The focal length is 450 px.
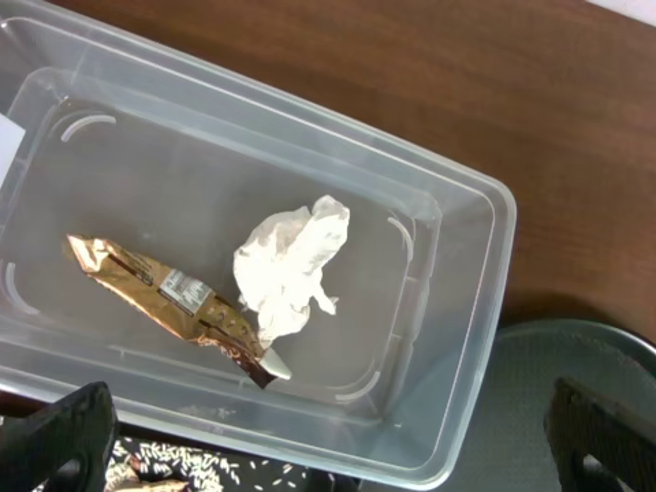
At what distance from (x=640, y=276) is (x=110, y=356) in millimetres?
459

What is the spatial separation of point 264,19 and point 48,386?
30.4 centimetres

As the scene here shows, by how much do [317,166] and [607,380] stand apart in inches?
12.54

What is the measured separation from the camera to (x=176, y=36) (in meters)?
0.347

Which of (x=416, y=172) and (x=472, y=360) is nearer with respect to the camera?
(x=472, y=360)

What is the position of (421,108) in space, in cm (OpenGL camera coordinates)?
(8.1, 11.8, -38.2)

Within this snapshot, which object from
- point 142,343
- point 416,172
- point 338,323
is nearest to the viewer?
point 416,172

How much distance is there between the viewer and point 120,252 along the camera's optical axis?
287 millimetres

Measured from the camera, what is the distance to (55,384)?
0.218 m

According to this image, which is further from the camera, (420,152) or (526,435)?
(526,435)

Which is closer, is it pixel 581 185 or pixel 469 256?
pixel 469 256

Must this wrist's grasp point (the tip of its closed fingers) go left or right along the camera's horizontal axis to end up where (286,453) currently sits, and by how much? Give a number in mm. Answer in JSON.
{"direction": "left", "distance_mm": 23}

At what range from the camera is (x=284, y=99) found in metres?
0.258

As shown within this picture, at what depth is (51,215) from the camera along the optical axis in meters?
0.312

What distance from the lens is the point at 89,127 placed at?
12.69 inches

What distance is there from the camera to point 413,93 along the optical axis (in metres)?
0.381

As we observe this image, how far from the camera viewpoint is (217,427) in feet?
0.778

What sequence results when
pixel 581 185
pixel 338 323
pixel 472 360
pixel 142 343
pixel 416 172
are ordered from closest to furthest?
pixel 472 360 < pixel 416 172 < pixel 142 343 < pixel 338 323 < pixel 581 185

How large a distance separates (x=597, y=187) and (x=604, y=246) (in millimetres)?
55

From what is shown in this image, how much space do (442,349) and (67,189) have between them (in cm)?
28.4

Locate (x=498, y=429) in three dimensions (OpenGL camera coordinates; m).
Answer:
(0.142, -0.153, -0.366)

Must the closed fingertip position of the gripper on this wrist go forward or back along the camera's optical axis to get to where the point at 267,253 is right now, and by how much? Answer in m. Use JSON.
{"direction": "forward", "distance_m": 0.207}

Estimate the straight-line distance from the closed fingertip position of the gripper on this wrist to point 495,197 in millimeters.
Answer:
215

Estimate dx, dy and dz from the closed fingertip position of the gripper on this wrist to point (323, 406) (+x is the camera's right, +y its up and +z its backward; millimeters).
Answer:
(-4, -88, -241)

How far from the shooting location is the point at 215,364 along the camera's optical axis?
1.061ft

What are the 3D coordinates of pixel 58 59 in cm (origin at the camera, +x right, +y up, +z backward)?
(-17.4, 12.0, -28.6)

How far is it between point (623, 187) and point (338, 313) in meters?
0.303
